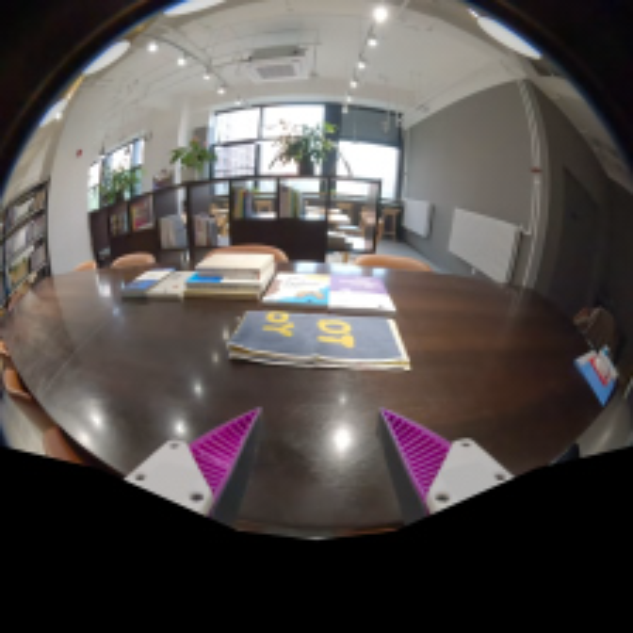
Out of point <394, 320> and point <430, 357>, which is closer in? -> Point <430, 357>.
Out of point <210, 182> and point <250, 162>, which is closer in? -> Point <210, 182>.
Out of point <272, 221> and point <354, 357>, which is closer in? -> Point <354, 357>.
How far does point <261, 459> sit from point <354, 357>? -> 0.263 m.
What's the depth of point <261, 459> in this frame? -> 0.286 m.
